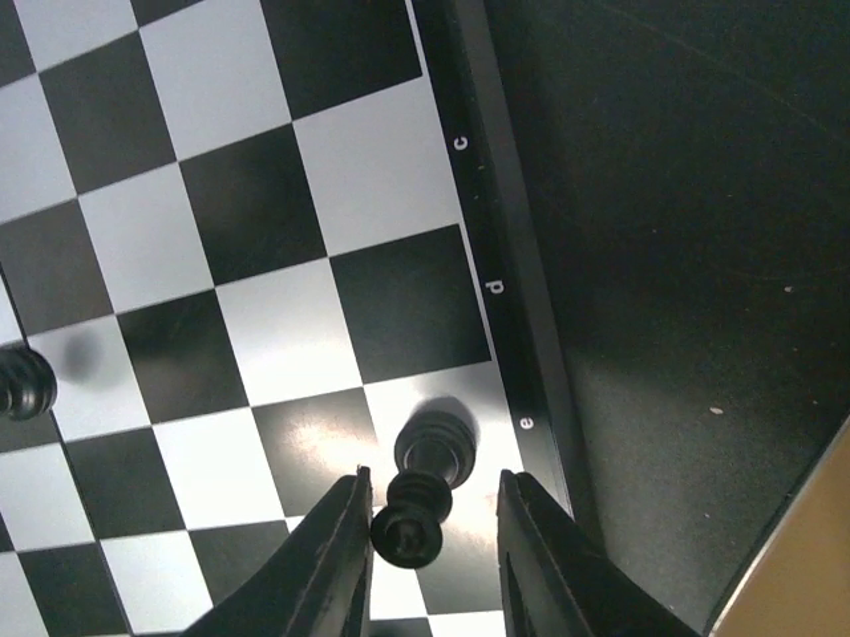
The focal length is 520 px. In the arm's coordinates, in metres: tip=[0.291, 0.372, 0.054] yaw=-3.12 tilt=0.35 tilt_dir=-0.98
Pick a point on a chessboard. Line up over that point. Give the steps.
Chessboard: pixel (237, 259)
Going straight down, the gripper lands at: (434, 500)
Error right in the image ≈ -0.054 m
Error up in the image ≈ 0.043 m
Image right, in the arm's axes = (cos(yaw), sin(yaw)) = (cos(-3.12), sin(-3.12)) = (-1.000, -0.022)
Image up, in the arm's axes = (-sin(yaw), cos(yaw)) = (0.022, -1.000)
Move = error right × image right + error up × image up = -0.054 × (-1.000, -0.022) + 0.043 × (0.022, -1.000) = (0.055, -0.042) m
New position = tip + move = (0.291, 0.372) + (0.055, -0.042) = (0.346, 0.330) m
Length of the move = √(0.055² + (-0.042)²) = 0.069 m
Already lined up (within 0.02 m)? 0.069 ≥ 0.02, so no
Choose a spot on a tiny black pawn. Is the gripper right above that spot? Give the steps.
Tiny black pawn: pixel (28, 378)
Going straight down, the gripper lands at: (434, 500)
Error right in the image ≈ -0.104 m
Error up in the image ≈ 0.015 m
Image right, in the arm's axes = (cos(yaw), sin(yaw)) = (cos(-3.12), sin(-3.12)) = (-1.000, -0.022)
Image up, in the arm's axes = (-sin(yaw), cos(yaw)) = (0.022, -1.000)
Move = error right × image right + error up × image up = -0.104 × (-1.000, -0.022) + 0.015 × (0.022, -1.000) = (0.104, -0.013) m
New position = tip + move = (0.291, 0.372) + (0.104, -0.013) = (0.395, 0.359) m
Length of the move = √(0.104² + (-0.013)²) = 0.105 m
Lined up (within 0.02 m)? 0.105 ≥ 0.02, so no
